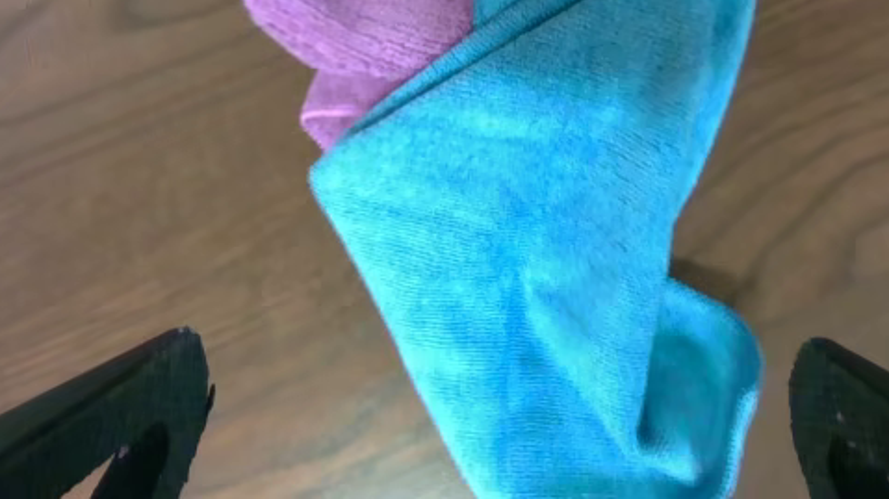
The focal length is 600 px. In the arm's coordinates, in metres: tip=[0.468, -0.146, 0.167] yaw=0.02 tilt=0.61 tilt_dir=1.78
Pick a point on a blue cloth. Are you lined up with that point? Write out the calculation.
Blue cloth: at (505, 184)
Spot straight below the gripper: (543, 314)
Error right in the image ≈ -0.014 m
Error up in the image ≈ 0.050 m
Image right, in the arm's axes = (cos(yaw), sin(yaw)) = (cos(0.02), sin(0.02)) = (1.000, 0.020)
Image up, in the arm's axes = (-sin(yaw), cos(yaw)) = (-0.020, 1.000)
Move = error right · image right + error up · image up = -0.014 · (1.000, 0.020) + 0.050 · (-0.020, 1.000) = (-0.015, 0.050) m
Goal = tip + move = (0.468, -0.146) + (-0.015, 0.050) = (0.453, -0.096) m
Length of the move = √((-0.015)² + 0.050²) = 0.052 m
Lined up (within 0.02 m)? 0.052 ≥ 0.02, so no
